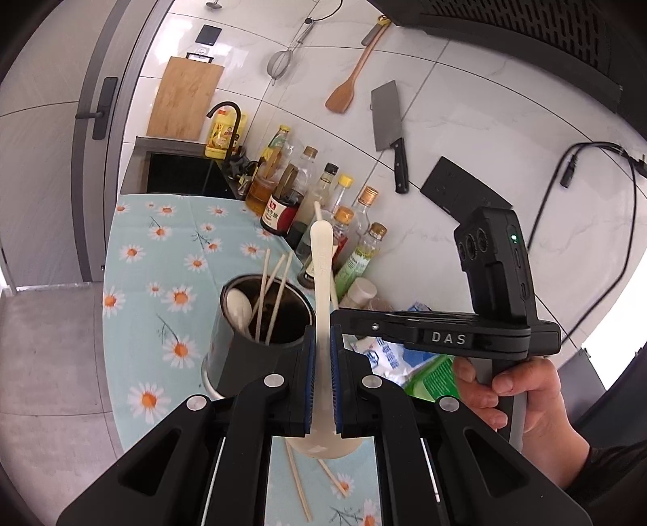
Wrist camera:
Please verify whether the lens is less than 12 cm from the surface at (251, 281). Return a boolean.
false
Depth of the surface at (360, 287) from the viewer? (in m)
I'd say 0.502 m.
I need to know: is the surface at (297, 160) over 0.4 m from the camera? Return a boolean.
true
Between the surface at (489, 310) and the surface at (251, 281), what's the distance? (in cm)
24.2 cm or so.
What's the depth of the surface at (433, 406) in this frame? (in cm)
The surface at (433, 406) sits about 6.7 cm away.
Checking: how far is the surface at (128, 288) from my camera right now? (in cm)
About 33.5 cm from the camera.
